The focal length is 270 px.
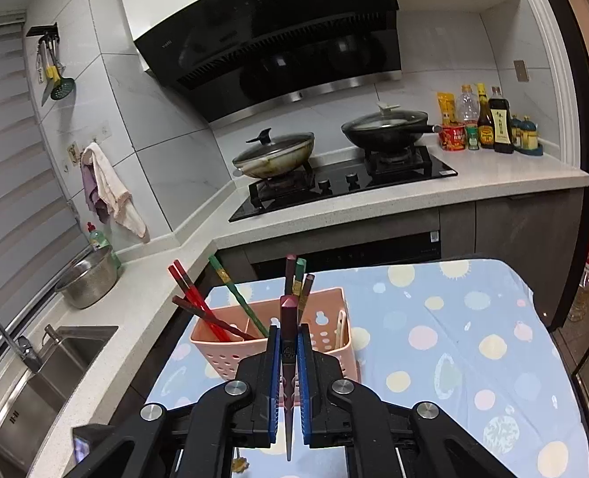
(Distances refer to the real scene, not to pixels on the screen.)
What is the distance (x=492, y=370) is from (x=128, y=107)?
3.644ft

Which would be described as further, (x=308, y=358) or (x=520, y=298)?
(x=520, y=298)

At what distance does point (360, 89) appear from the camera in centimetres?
105.8

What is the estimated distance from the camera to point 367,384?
1.064ft

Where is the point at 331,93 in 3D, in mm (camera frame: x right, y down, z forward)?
(165, -653, 1090)

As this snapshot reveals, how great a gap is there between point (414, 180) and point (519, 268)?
500 mm

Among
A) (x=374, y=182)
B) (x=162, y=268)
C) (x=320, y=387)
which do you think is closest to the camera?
(x=320, y=387)

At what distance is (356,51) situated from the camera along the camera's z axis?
2.841 feet

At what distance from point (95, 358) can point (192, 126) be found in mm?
980

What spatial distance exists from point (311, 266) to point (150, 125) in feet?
2.45

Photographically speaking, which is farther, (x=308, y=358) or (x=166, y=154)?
(x=166, y=154)

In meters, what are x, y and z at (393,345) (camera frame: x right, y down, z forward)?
(0.149, 0.157, 0.368)

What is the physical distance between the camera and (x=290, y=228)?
2.527 feet

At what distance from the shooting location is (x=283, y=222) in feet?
2.51

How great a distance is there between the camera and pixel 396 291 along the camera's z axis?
465 millimetres

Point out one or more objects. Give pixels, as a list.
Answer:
- chopstick (288,368)

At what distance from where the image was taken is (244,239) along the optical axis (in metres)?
0.81

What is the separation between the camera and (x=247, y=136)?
4.073 feet
